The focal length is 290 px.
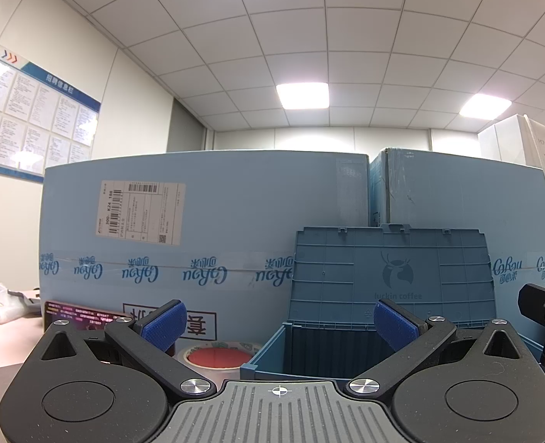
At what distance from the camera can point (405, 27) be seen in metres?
1.789

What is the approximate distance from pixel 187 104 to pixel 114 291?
3.635 metres

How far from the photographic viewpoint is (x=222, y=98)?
3.330 meters

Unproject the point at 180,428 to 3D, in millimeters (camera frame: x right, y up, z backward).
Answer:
(-19, -41, -45)

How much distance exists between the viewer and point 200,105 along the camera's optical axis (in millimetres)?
3514

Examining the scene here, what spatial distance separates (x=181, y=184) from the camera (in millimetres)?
331

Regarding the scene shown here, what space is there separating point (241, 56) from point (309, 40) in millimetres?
688

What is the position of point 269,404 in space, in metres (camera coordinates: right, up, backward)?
(-0.001, -0.040, -0.054)

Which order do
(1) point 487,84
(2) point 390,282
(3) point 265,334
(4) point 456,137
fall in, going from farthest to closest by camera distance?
1. (4) point 456,137
2. (1) point 487,84
3. (3) point 265,334
4. (2) point 390,282

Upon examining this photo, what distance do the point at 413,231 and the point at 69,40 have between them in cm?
253.0

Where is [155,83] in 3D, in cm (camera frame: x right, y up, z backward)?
(-131.9, 155.5, -278.0)

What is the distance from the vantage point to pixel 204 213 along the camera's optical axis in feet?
1.075

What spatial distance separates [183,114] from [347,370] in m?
3.855

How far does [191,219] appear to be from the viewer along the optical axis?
0.328 meters

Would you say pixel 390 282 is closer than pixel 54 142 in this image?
Yes

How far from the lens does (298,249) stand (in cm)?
27.8

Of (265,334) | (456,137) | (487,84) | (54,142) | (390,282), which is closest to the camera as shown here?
(390,282)

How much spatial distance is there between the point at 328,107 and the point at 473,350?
3788 mm

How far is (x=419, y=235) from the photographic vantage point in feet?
0.861

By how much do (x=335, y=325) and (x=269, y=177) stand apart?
17.7cm

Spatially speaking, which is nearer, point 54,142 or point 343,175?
point 343,175

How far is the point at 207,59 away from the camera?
2.487 m

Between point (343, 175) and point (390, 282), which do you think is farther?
point (343, 175)
